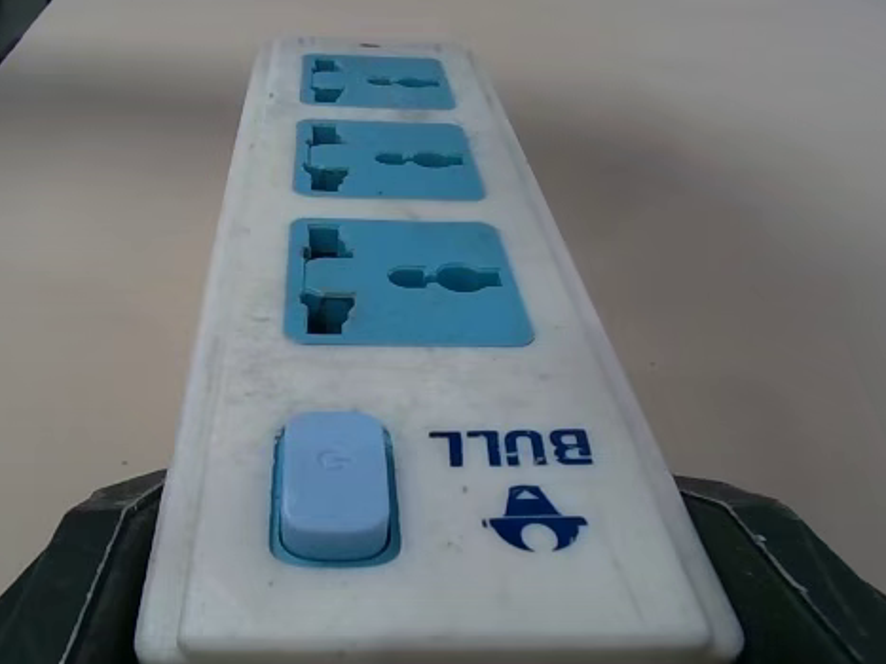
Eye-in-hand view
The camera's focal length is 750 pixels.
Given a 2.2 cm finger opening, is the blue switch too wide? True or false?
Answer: false
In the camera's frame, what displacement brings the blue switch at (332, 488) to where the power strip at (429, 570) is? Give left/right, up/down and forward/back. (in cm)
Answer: right: 0.9 cm; down: 0.7 cm; back: 0.2 cm
